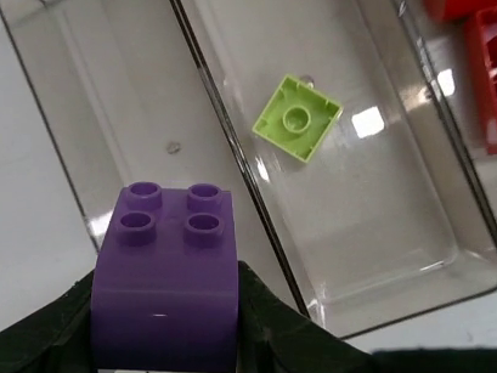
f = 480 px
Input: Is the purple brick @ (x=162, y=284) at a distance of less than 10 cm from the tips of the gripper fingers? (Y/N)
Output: Y
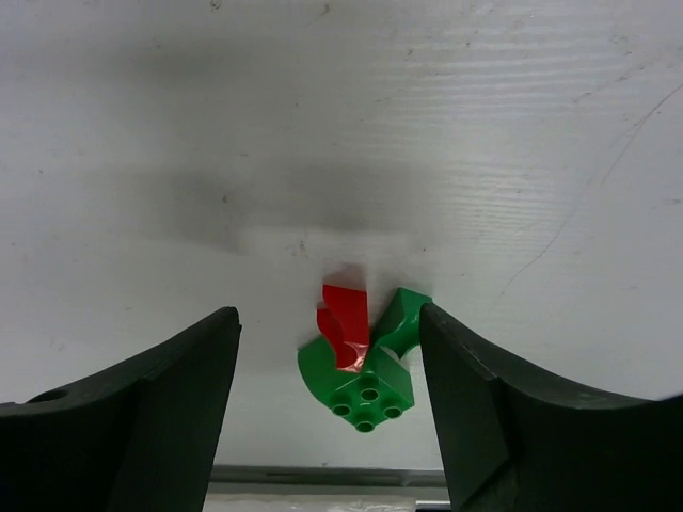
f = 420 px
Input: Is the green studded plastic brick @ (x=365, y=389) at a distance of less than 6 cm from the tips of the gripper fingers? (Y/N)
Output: Y
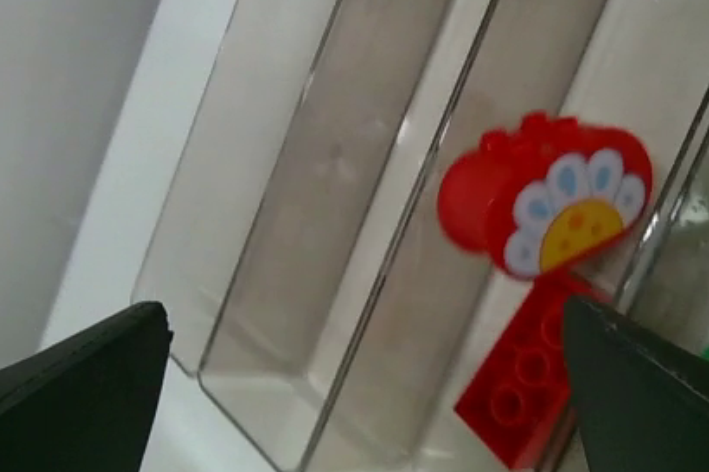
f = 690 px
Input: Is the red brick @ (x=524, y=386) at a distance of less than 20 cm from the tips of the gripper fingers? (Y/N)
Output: Y
